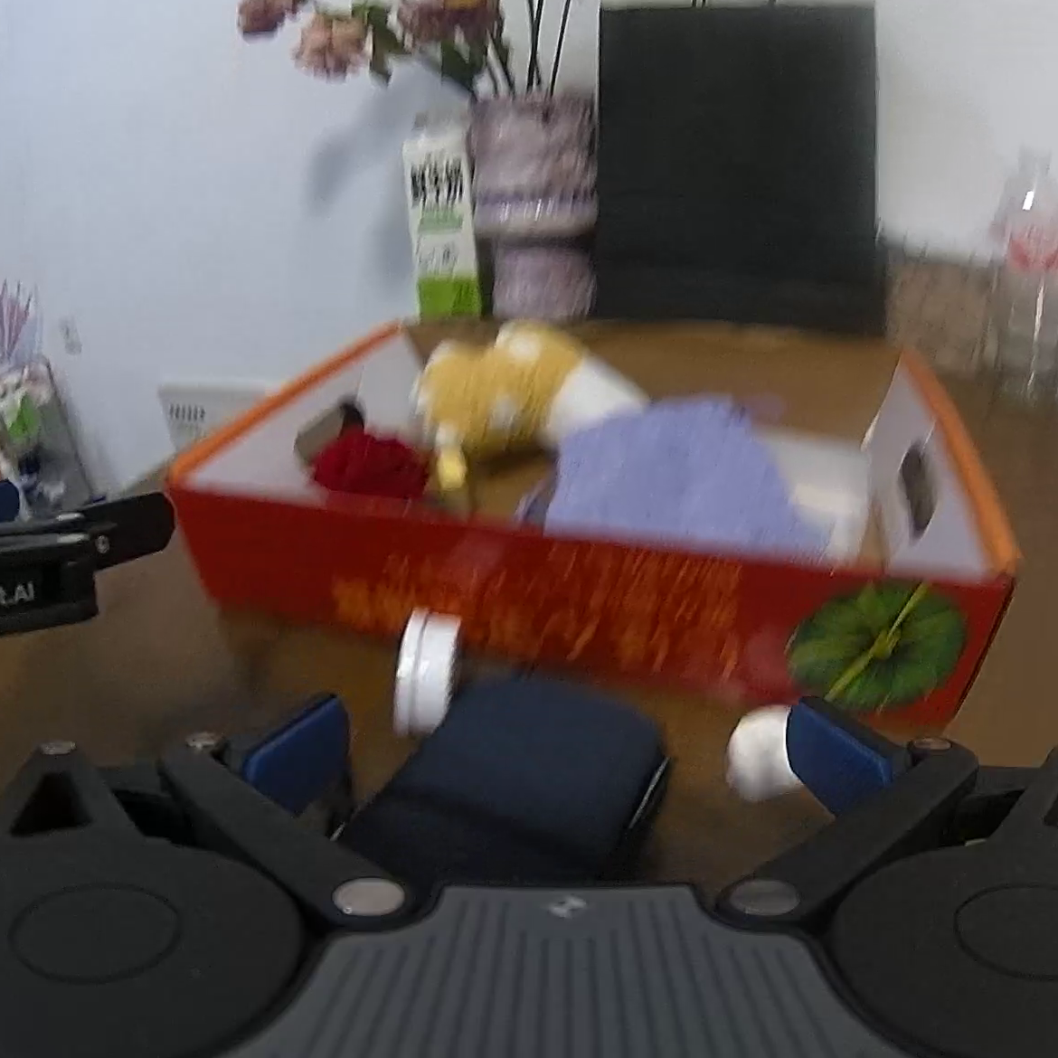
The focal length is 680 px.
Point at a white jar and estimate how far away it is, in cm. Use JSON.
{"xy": [426, 665], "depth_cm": 21.0}
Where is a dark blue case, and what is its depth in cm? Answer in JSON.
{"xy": [514, 779], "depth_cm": 17.2}
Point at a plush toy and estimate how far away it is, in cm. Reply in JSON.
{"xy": [501, 381], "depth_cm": 34.3}
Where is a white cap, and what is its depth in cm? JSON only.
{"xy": [760, 755], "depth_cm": 20.3}
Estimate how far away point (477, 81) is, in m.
0.561
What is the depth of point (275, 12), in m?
0.482
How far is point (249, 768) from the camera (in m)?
0.089
